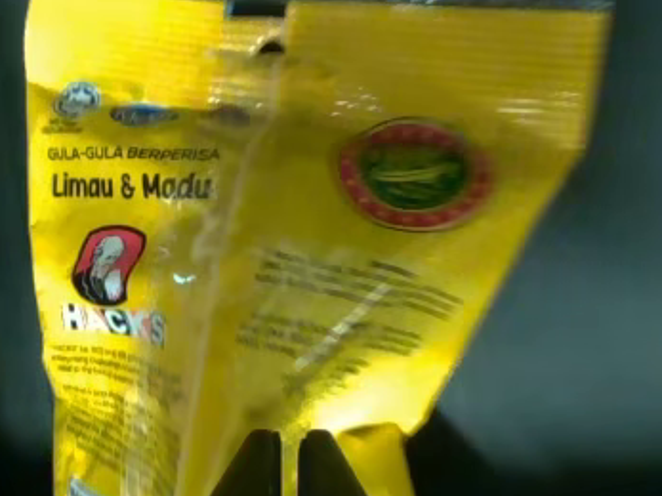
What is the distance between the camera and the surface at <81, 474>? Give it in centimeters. 13 centimeters.
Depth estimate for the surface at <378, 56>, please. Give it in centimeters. 13 centimeters.
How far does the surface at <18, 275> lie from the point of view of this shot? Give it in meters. 0.14 meters.
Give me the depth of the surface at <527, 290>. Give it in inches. 6 inches.
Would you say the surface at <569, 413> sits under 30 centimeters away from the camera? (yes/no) Yes.
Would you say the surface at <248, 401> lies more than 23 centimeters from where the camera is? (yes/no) No.
